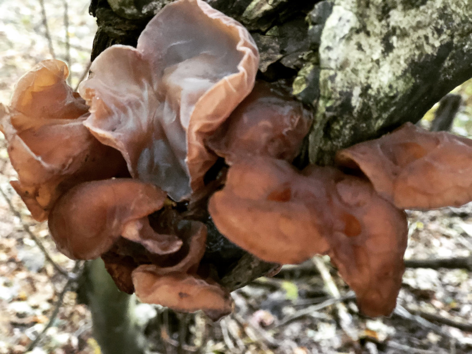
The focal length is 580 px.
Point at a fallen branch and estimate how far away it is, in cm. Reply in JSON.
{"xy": [337, 304], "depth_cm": 153.4}
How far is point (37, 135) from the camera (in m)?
0.744
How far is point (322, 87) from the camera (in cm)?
72.6
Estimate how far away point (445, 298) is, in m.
1.548
